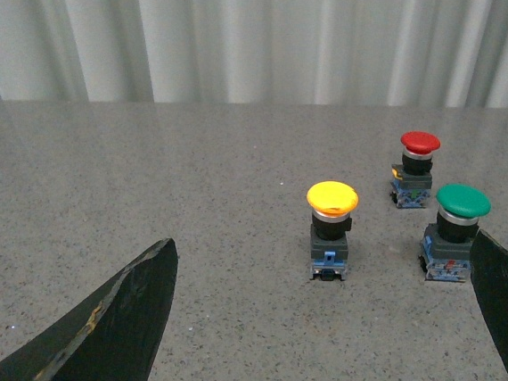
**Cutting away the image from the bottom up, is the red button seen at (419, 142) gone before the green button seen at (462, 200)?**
no

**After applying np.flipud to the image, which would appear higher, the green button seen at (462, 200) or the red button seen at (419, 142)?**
the green button

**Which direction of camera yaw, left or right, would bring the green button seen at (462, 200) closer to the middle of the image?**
right

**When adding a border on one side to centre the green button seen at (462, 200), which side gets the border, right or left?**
right

